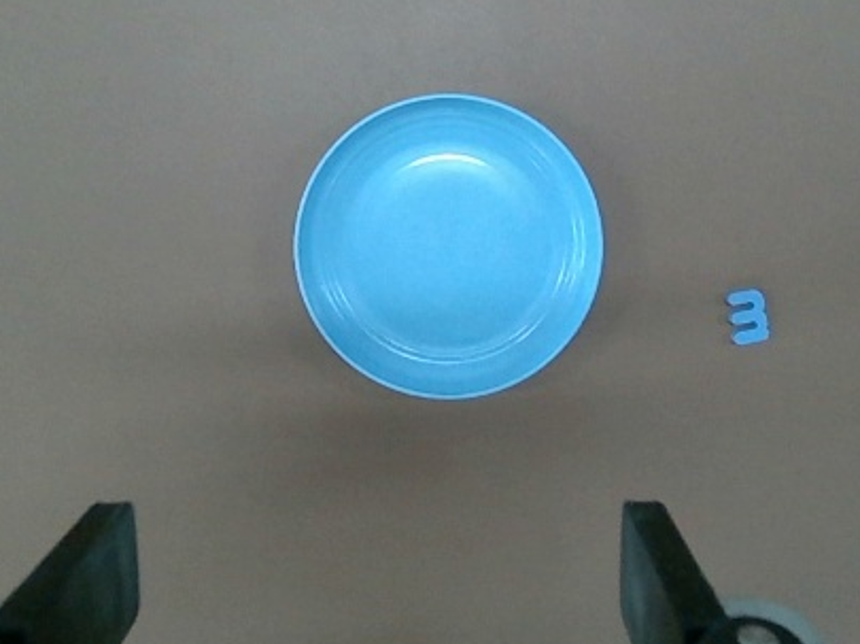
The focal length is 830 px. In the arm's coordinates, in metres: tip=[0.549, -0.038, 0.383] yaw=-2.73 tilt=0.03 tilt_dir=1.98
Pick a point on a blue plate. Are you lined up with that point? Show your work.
Blue plate: at (449, 226)
Where the gripper would land: (418, 233)
Offset right in the picture ≈ 0.021 m
Offset up in the picture ≈ 0.005 m
Picture right, in the arm's axes = (cos(yaw), sin(yaw)) = (cos(-2.73), sin(-2.73)) = (-0.916, -0.400)
Picture up, in the arm's axes = (-sin(yaw), cos(yaw)) = (0.400, -0.916)
Move = offset right × picture right + offset up × picture up = 0.021 × (-0.916, -0.400) + 0.005 × (0.400, -0.916) = (-0.017, -0.013) m
Goal = tip + move = (0.549, -0.038) + (-0.017, -0.013) = (0.532, -0.051) m
Distance to move = √((-0.017)² + (-0.013)²) = 0.021 m
Lined up (within 0.02 m)? 0.021 ≥ 0.02, so no
